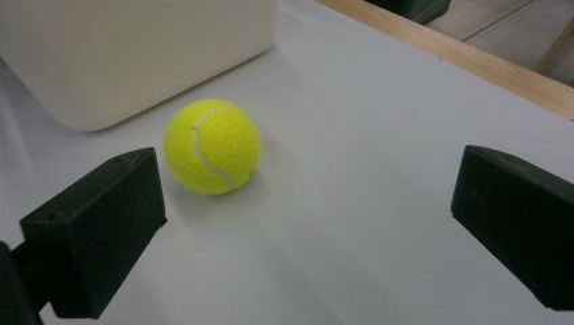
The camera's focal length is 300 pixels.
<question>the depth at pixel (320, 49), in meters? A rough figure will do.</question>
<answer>0.36m</answer>
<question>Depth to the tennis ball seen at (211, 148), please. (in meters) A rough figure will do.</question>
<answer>0.18m</answer>
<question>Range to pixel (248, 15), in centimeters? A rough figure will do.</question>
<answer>29cm</answer>
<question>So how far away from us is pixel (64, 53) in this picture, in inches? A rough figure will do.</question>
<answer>8in</answer>
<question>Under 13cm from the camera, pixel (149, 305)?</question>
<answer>no</answer>
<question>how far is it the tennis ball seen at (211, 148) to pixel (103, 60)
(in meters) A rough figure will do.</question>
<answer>0.12m</answer>
